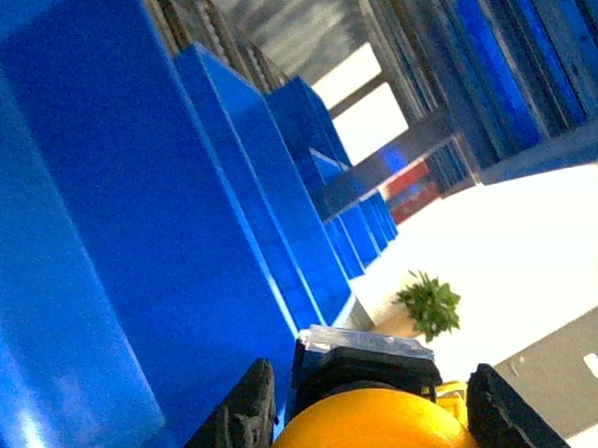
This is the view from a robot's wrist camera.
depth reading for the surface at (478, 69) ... 84.0 cm
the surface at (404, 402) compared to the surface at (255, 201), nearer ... The surface at (404, 402)
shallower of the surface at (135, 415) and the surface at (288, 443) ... The surface at (288, 443)
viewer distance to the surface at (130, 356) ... 51.0 cm
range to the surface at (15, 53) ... 51.8 cm
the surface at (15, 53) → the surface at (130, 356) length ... 30.7 cm
